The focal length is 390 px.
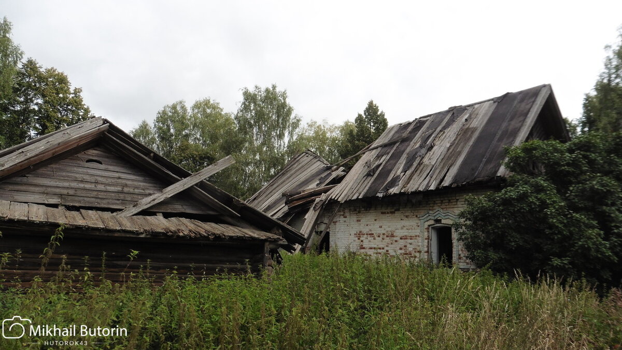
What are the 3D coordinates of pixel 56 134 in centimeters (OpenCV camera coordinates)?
(-458, -73, 696)

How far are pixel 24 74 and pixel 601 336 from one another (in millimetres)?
29439

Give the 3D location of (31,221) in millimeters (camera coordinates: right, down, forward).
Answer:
(-3806, 629, 5281)

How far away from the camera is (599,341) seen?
5.25 meters

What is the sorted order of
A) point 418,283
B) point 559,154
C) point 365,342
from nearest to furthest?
point 365,342
point 418,283
point 559,154

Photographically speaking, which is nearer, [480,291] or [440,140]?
[480,291]

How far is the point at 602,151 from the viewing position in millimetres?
8398

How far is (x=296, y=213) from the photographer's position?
15.8m

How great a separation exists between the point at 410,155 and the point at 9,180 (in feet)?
36.0

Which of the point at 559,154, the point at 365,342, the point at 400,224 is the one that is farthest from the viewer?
the point at 400,224

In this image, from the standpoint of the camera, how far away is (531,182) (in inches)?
334

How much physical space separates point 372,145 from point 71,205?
1171cm

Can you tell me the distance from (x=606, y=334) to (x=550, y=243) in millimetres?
2845

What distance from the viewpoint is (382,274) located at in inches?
267

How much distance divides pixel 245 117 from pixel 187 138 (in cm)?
706

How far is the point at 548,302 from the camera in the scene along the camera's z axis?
5.82 meters

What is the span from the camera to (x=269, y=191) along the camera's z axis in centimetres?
1931

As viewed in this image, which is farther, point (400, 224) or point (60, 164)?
point (400, 224)

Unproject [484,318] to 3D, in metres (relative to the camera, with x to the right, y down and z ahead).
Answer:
(2.46, 2.03, 5.48)

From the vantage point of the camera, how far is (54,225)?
5.51 metres

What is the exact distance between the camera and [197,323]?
13.2 feet

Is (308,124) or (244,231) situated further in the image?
(308,124)

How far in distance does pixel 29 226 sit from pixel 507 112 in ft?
41.5
